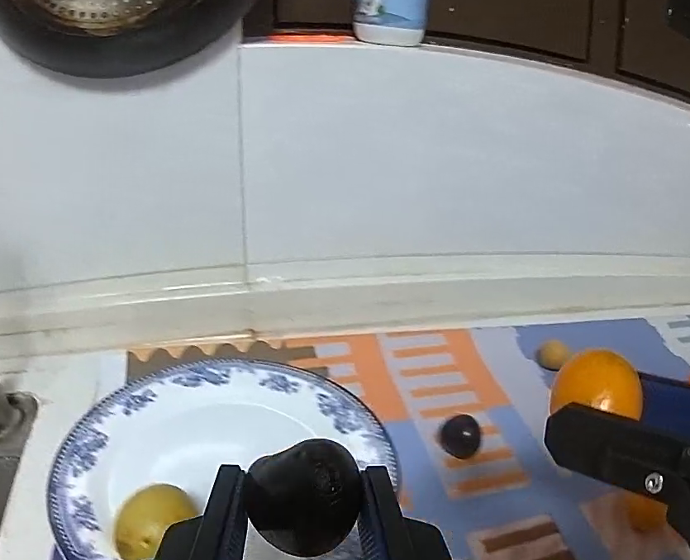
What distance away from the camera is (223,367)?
1.252 feet

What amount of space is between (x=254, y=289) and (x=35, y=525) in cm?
26.2

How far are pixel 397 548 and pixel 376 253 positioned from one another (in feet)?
1.26

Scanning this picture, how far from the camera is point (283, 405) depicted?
35.4 cm

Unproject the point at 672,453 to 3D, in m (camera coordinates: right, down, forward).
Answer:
(0.083, 0.039, 0.102)

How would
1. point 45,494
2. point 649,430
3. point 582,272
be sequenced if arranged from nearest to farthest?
point 649,430 < point 45,494 < point 582,272

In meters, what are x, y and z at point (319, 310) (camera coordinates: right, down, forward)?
(-0.023, 0.028, 0.455)

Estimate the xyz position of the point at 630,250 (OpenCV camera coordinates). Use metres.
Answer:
(0.337, -0.045, 0.533)

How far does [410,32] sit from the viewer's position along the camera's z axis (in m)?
0.39

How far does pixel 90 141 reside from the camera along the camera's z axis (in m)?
0.35

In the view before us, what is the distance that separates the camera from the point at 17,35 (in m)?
0.28

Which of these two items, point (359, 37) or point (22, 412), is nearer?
point (22, 412)

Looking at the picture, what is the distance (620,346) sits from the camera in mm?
463

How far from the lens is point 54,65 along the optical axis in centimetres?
30.7

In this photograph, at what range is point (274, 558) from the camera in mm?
241

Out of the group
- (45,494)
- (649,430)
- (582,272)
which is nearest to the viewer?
(649,430)

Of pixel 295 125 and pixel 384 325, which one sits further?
pixel 384 325

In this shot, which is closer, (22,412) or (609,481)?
(609,481)

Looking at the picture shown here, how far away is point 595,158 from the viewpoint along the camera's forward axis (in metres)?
0.47

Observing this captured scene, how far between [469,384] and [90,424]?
293 millimetres

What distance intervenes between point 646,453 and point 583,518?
0.709 feet

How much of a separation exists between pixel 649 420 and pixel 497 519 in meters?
0.17

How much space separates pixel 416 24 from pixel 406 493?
358mm
